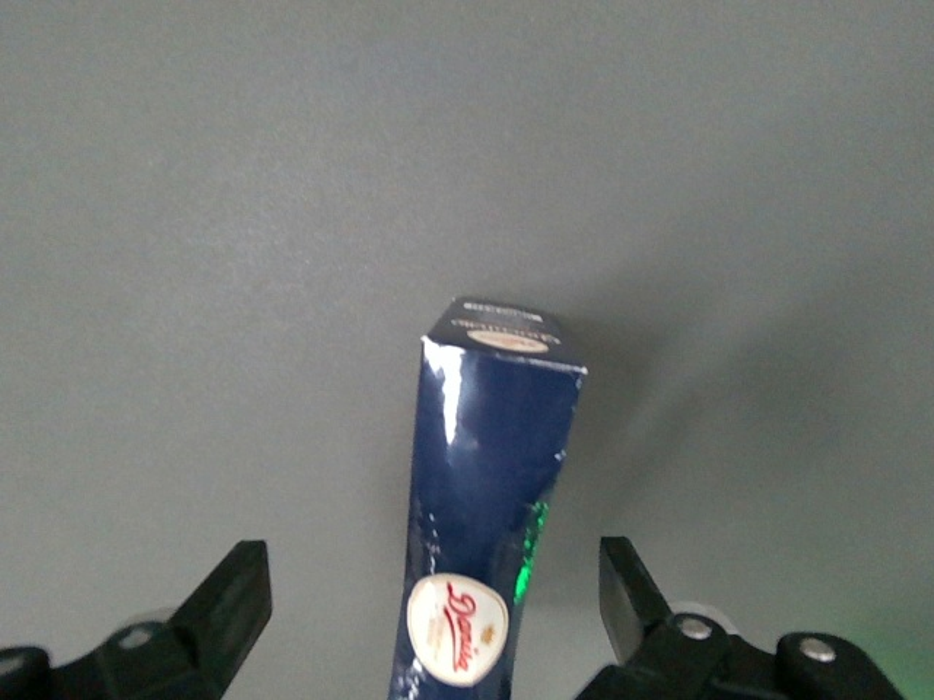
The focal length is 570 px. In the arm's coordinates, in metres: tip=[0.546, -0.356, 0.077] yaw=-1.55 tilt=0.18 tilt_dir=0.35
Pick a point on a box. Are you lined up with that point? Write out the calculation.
Box: at (491, 512)
Spot straight below the gripper: (429, 538)
Gap right in the picture ≈ 0.018 m
Gap up in the picture ≈ 0.016 m
Picture right, in the arm's axes = (cos(yaw), sin(yaw)) = (cos(-1.55), sin(-1.55)) = (0.021, -1.000)
Picture up, in the arm's axes = (-sin(yaw), cos(yaw)) = (1.000, 0.021)
Move = gap right × picture right + gap up × picture up = 0.018 × (0.021, -1.000) + 0.016 × (1.000, 0.021) = (0.016, -0.018) m
New position = tip + move = (0.546, -0.356) + (0.016, -0.018) = (0.562, -0.374) m
Length of the move = √(0.016² + (-0.018)²) = 0.024 m
Lined up (within 0.02 m)? 0.024 ≥ 0.02, so no
